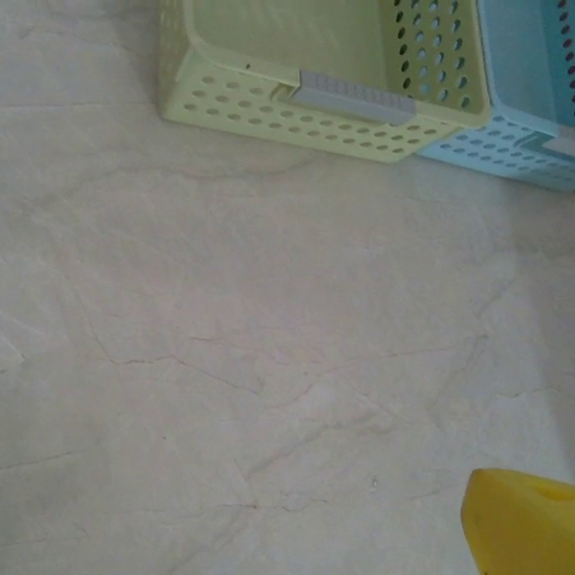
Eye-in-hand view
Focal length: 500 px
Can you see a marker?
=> no
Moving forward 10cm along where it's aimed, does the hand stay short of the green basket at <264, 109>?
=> yes
